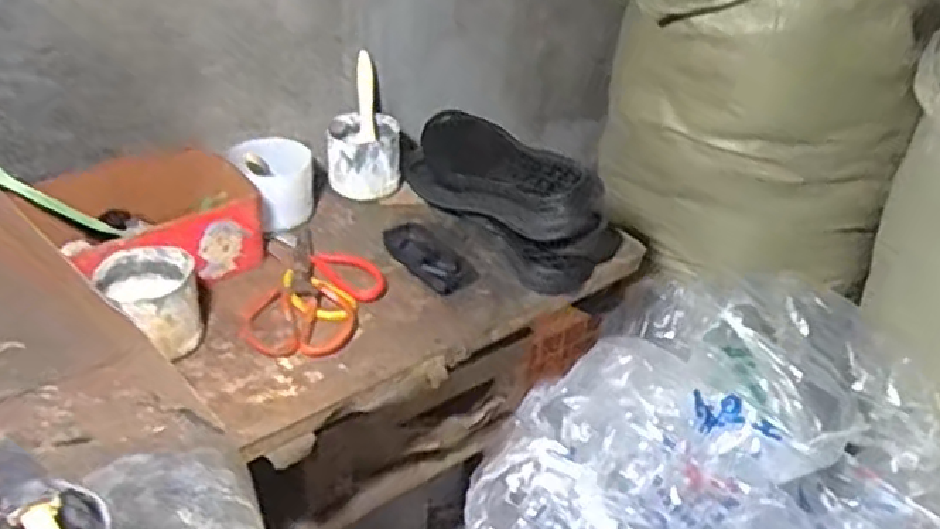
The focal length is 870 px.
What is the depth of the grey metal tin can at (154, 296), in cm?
80.5
